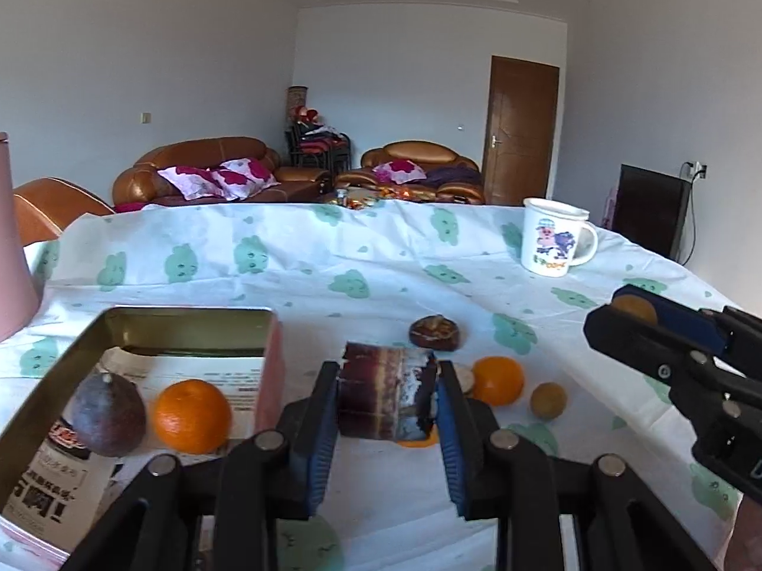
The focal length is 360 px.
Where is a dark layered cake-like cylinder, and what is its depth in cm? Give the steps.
Location: (385, 387)
Edge pixels: (338, 389), (433, 397)
Size in pixels = √((433 - 338)² + (397 - 389)²) = 95 px
Physical size ≈ 2.9 cm
Distance = focal length · physical size / size in pixels = 360 · 2.9 / 95 = 11.0 cm
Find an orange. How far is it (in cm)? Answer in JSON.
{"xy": [192, 416], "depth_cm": 15.9}
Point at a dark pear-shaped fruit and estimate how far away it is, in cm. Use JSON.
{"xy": [107, 413], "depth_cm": 13.9}
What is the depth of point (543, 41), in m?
3.463
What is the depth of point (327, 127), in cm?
438.3
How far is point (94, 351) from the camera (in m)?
0.201
